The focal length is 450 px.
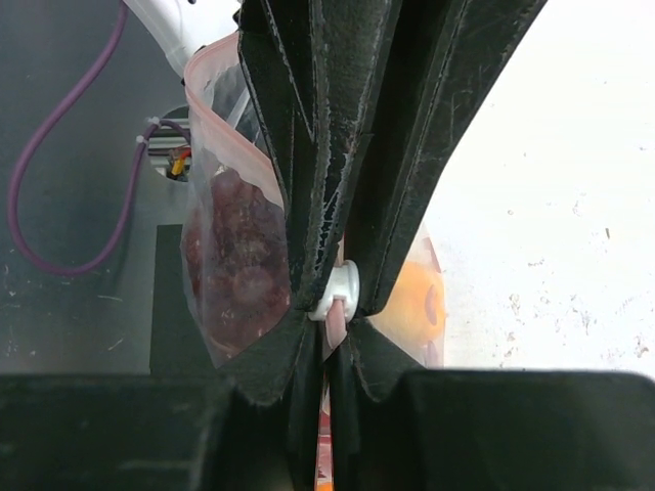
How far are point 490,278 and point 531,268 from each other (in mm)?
47

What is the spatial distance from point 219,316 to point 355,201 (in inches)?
5.49

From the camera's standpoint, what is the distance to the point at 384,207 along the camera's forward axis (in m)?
0.09

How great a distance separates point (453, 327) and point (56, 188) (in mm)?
436

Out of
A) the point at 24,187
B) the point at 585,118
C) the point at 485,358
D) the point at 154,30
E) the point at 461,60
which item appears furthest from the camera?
the point at 585,118

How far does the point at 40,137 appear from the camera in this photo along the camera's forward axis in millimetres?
402

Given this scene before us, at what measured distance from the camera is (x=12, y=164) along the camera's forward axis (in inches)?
18.75

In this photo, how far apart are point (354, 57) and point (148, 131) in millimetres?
468

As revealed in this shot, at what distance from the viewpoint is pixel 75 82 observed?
0.51 m

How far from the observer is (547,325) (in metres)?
0.45

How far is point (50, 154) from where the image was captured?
18.95 inches

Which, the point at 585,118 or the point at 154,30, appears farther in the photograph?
the point at 585,118

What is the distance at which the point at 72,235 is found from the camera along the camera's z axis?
1.490ft

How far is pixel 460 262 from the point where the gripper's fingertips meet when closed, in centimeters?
34.3

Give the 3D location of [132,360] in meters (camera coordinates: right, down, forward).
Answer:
(-0.183, 0.108, 0.419)

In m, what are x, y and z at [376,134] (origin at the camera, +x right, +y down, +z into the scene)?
(0.010, -0.023, 0.092)

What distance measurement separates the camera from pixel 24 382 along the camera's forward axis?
0.03 m

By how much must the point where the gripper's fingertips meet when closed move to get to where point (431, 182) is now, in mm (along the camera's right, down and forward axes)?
(22, -31, -59)

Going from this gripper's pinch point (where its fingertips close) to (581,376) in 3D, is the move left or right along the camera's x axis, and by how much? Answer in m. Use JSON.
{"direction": "right", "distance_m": 0.019}

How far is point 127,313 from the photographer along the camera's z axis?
0.43m

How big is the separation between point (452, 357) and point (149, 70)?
0.47 m

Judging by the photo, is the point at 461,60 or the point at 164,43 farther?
the point at 164,43

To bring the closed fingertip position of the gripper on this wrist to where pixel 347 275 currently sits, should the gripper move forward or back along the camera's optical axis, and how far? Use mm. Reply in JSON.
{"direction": "back", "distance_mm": 44}

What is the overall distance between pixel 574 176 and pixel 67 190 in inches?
21.97

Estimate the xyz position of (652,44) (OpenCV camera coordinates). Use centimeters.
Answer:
(42.5, -26.3, 56.6)

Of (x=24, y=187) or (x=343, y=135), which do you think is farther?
(x=24, y=187)

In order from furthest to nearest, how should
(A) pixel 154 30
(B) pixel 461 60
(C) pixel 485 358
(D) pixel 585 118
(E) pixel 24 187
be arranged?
(D) pixel 585 118, (E) pixel 24 187, (C) pixel 485 358, (A) pixel 154 30, (B) pixel 461 60
